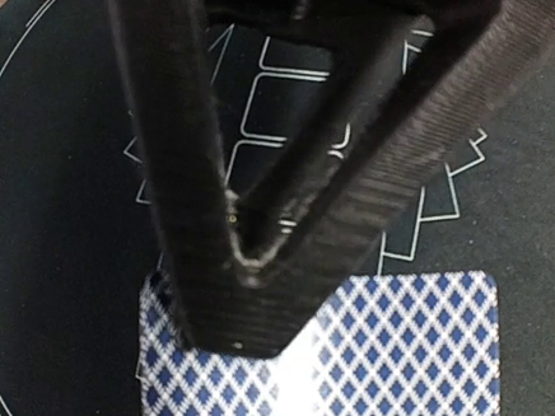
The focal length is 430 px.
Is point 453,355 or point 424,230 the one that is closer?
point 453,355

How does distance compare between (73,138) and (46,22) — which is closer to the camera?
(73,138)

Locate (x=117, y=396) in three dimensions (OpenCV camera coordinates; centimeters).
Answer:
(-6.6, 7.4, 15.4)

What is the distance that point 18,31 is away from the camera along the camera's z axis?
23.4 centimetres

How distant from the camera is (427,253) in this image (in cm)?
15.4

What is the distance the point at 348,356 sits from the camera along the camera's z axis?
65 millimetres

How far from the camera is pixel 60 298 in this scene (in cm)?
17.1

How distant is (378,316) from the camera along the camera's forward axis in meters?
0.07

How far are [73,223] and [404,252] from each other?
0.14m

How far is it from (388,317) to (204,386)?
0.105 feet

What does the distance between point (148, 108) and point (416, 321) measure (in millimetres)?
52

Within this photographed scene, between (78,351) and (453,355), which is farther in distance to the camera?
(78,351)

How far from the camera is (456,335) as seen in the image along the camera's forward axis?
6.5cm

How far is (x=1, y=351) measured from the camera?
0.17 m

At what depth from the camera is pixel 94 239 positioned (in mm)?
177

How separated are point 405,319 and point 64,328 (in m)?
0.15

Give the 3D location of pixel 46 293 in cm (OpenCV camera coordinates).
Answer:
(-10.5, 3.7, 17.2)

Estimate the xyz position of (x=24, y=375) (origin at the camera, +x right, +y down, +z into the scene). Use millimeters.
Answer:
(-116, 73, 162)

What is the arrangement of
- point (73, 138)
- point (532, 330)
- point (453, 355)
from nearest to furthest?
1. point (453, 355)
2. point (532, 330)
3. point (73, 138)

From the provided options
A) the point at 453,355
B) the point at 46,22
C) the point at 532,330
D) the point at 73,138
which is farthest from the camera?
the point at 46,22

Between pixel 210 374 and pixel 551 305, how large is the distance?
14.0 cm

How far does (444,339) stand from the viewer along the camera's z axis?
65 millimetres
